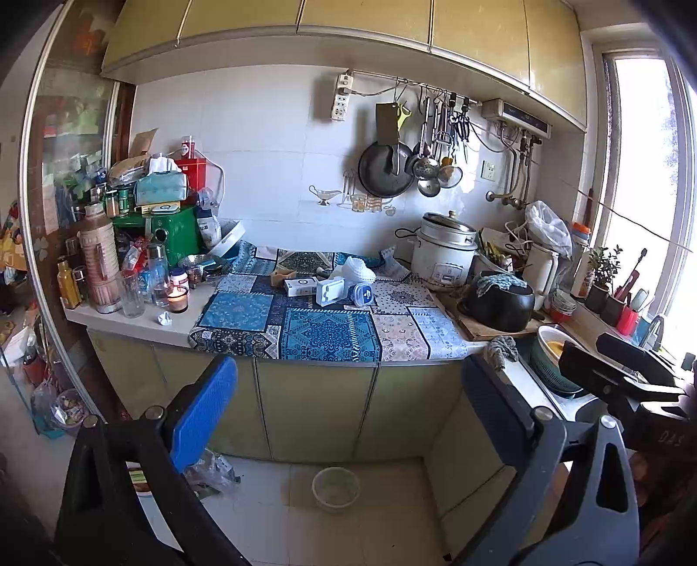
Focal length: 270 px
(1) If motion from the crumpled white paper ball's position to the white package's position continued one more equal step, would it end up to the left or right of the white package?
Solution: right
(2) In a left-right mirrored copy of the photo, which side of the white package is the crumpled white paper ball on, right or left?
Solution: right
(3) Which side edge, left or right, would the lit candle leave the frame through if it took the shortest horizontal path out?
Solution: left
